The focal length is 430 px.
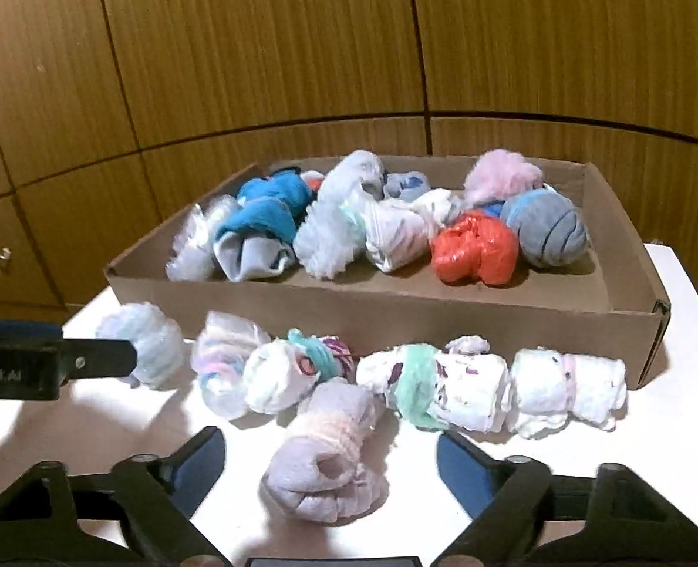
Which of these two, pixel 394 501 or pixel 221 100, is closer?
pixel 394 501

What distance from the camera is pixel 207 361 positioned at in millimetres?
192

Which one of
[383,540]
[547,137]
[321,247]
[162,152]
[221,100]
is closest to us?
[383,540]

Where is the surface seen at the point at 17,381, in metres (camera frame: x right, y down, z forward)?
(-0.117, 0.031, 0.121)

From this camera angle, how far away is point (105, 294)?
327 mm

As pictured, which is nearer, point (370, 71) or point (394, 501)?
point (394, 501)

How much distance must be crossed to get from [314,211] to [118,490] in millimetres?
219

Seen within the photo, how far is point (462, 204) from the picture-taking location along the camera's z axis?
0.295 metres

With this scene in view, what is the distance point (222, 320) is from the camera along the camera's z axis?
21.1 cm

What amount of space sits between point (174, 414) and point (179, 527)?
0.151 meters

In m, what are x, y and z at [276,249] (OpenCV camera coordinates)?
(-0.047, -0.022, 0.285)

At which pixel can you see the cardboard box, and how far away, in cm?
(394,313), 19.1 cm

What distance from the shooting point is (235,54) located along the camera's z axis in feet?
1.196

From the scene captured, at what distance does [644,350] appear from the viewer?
0.514 feet

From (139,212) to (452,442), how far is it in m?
0.502

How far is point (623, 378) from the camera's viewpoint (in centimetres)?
15.0

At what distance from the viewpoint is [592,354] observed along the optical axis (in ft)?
0.548

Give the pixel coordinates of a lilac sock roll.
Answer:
(326, 466)

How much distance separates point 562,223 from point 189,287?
0.698 ft
